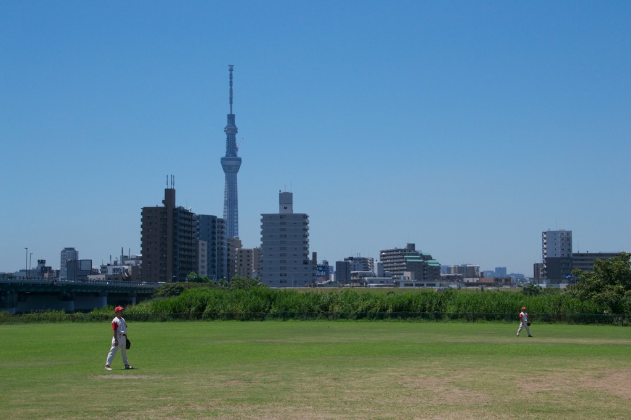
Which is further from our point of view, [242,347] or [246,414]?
[242,347]

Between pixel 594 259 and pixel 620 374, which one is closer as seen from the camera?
pixel 620 374

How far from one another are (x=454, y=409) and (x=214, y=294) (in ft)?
210

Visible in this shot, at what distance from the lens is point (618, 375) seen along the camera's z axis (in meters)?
25.4

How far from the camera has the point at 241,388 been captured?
21797 mm

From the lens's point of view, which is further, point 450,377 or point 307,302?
point 307,302

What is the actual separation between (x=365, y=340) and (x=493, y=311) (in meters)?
33.8

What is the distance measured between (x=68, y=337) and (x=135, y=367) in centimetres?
2283

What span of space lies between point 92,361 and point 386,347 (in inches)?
599

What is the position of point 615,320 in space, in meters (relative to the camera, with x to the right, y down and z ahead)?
(28.08, 10.36, 64.56)

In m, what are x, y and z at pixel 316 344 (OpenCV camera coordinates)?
(0.05, 7.75, 39.66)

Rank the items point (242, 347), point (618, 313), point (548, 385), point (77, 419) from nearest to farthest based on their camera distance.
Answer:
1. point (77, 419)
2. point (548, 385)
3. point (242, 347)
4. point (618, 313)

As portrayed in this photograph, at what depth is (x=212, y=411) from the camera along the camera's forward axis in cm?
1764

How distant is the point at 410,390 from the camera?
21.3 meters

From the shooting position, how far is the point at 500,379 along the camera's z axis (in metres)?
23.8

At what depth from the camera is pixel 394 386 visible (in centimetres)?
2227

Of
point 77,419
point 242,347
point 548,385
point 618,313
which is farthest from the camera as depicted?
point 618,313

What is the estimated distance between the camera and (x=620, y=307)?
69.0m

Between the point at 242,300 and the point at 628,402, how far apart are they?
6181cm

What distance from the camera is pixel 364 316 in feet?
238

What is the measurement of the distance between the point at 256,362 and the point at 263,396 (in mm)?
9685

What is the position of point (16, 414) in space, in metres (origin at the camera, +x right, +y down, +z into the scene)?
(-7.37, 5.04, 16.97)

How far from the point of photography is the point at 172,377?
80.2ft
